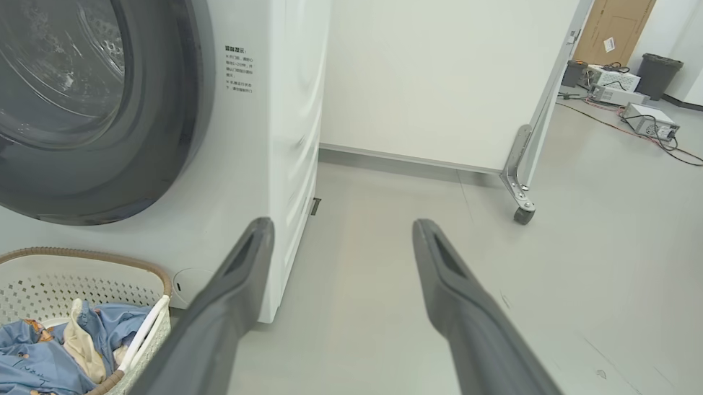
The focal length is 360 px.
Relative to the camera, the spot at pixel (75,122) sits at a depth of 42.3 cm.
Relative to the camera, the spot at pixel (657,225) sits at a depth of 109.2 cm.
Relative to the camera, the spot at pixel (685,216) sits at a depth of 116.4 cm.
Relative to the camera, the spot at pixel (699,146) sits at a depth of 182.5 cm.
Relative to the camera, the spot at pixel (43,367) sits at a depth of 39.4 cm.
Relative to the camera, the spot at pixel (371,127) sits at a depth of 102.3 cm.
